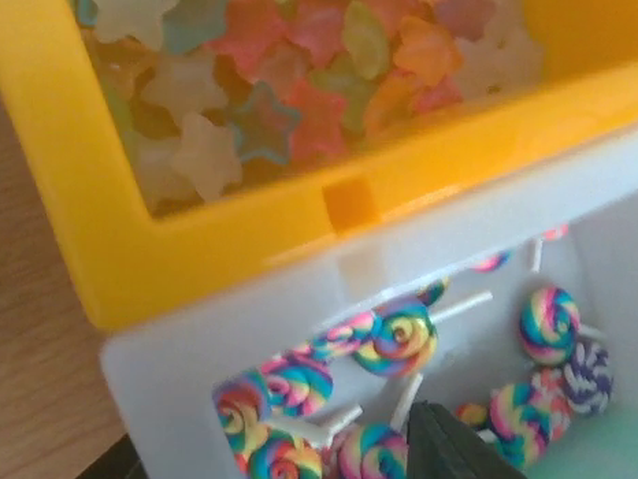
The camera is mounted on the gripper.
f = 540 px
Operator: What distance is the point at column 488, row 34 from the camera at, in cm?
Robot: 17.3 cm.
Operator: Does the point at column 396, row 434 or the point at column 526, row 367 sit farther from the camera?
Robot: The point at column 526, row 367.
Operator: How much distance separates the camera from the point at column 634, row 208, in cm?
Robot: 17.1 cm.
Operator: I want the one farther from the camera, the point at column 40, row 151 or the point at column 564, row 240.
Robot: The point at column 564, row 240.
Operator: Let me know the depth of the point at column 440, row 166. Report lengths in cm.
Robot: 8.5 cm.
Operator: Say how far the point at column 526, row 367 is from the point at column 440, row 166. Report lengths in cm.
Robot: 12.1 cm.
